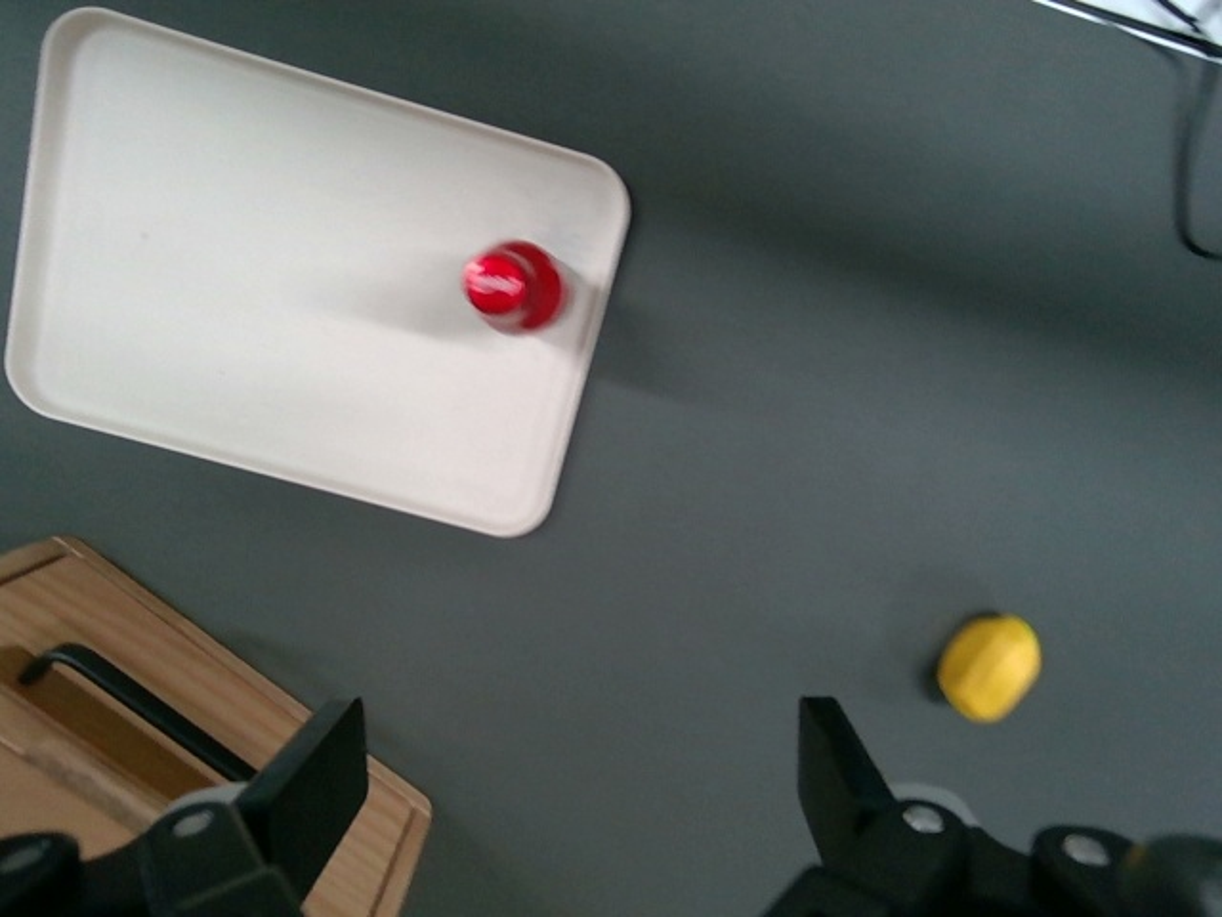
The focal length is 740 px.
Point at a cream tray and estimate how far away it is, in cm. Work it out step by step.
Position in the image: (251, 268)
Edges: (24, 199), (591, 354)
Size in the image = sqrt((591 - 24)^2 + (354 - 199)^2) = 588 px
True size: about 38.8 cm
Distance = focal length * true size / size in the image = 740 * 38.8 / 588 = 48.8 cm
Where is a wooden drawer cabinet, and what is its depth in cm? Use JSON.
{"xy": [115, 767], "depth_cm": 40.2}
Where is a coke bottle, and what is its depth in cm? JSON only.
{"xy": [514, 287], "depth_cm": 33.1}
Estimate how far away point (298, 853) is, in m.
0.112
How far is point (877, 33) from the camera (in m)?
0.481
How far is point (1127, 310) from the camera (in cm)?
52.3
